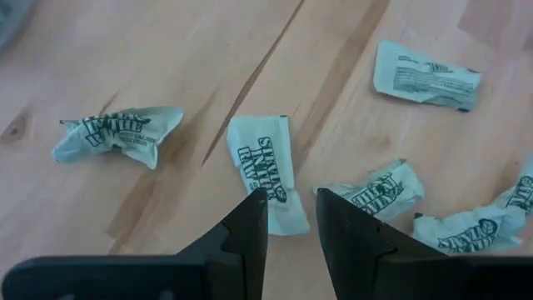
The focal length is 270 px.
### How far off is the pale green-and-white paper sachet at (258,133) from the fingertips in each gripper direction, in inches?
0.6 inches to the left, 0.7 inches up and 1.3 inches forward to get there.

